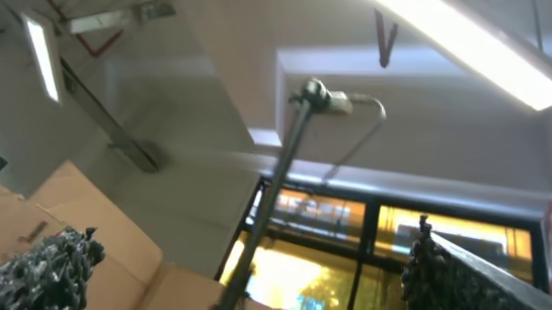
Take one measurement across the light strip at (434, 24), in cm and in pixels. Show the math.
Actual size: about 15.1 cm
Opposite edges: (426, 36), (448, 4)
Apparent size = sqrt((448 - 426)^2 + (36 - 4)^2) = 39 px
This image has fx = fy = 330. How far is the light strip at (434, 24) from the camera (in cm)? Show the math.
Depth = focal length * actual size / apparent size = 330 * 15.1 / 39 = 127.8 cm
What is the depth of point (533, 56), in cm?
128.5
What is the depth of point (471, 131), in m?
2.741
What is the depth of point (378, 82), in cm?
265.8
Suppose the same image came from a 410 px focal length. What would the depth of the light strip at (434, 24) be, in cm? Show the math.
Depth = focal length * actual size / apparent size = 410 * 15.1 / 39 = 158.7 cm
